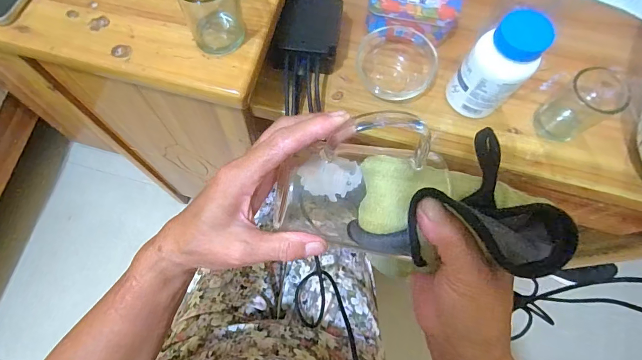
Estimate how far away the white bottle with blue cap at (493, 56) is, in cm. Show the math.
Edge pixels: (451, 107), (547, 16)
Physical size ≈ 13.5 cm
Size in the image = √((547 - 451)² + (107 - 16)²) = 132 px
Focal length ≈ 360 px
Depth = focal length · physical size / size in the image = 360 · 13.5 / 132 = 36.8 cm
